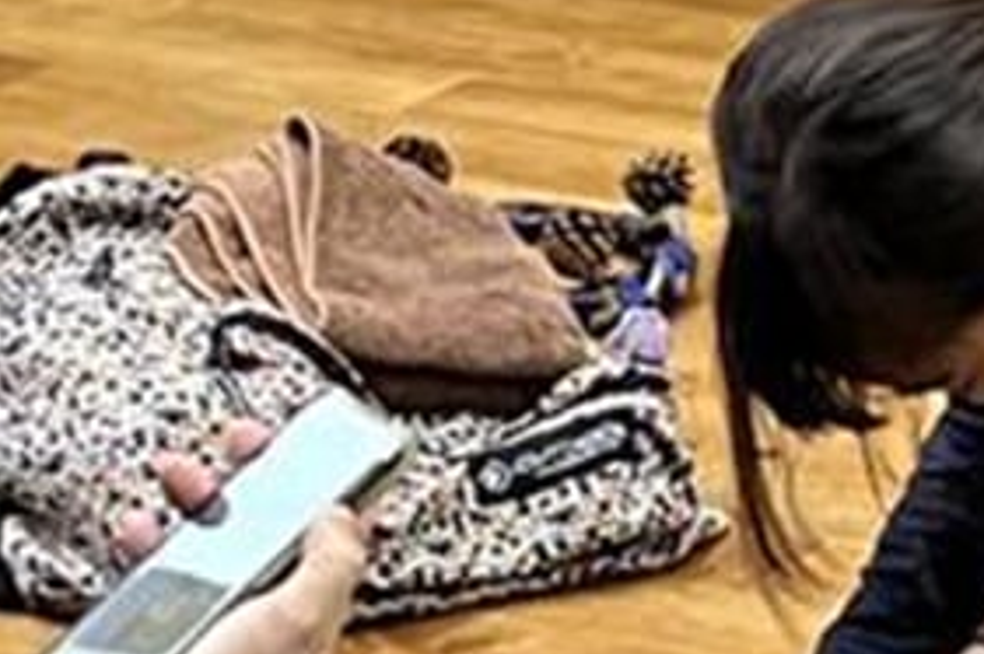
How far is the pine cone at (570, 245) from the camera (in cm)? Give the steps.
Edge pixels: (504, 209), (636, 222)
Actual size ≈ 7.6 cm
Size in the image = √((636 − 504)² + (222 − 209)²) = 133 px
Focal length ≈ 5680 px
Depth = focal length × actual size / size in the image = 5680 × 7.6 / 133 = 324.6 cm
